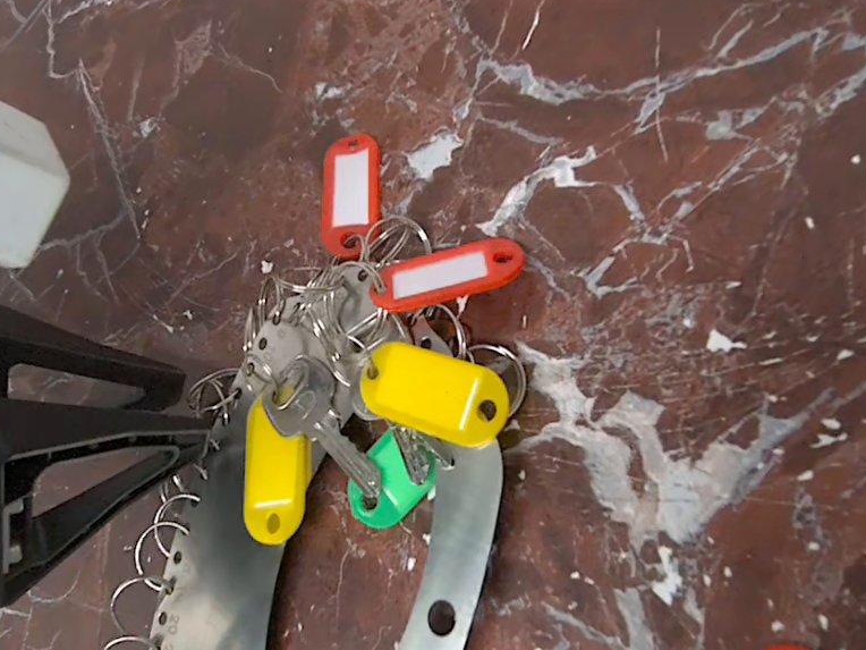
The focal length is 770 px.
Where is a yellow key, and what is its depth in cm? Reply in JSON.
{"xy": [425, 390], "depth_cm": 22.5}
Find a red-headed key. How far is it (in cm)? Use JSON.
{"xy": [478, 267], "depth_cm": 23.0}
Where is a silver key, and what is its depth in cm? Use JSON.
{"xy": [297, 404], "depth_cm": 25.4}
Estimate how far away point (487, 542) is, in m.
0.214
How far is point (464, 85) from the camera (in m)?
0.273
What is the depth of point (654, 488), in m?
0.199
